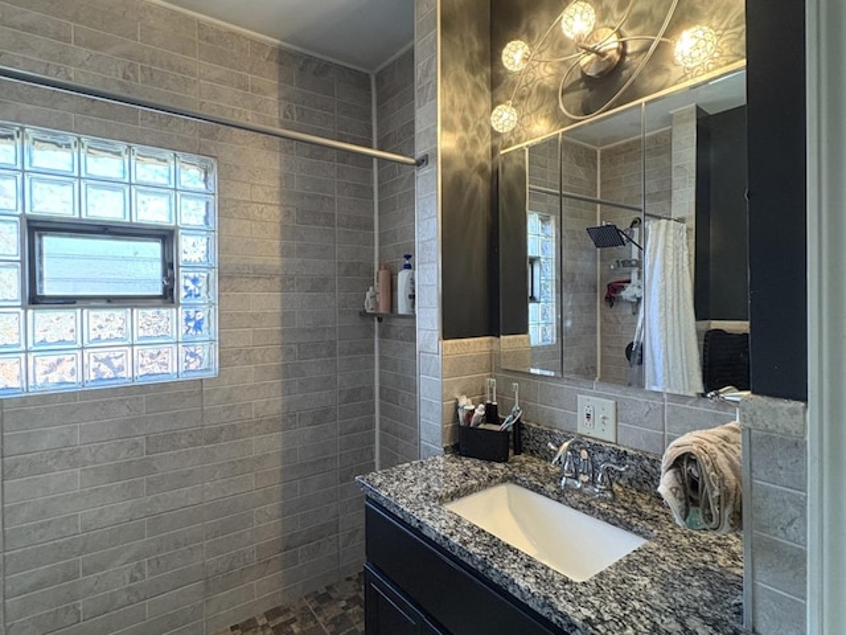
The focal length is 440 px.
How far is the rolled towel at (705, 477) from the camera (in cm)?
77.8
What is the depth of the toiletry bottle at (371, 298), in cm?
222.9
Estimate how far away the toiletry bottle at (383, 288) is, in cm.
217.6
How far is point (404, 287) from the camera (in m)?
2.01
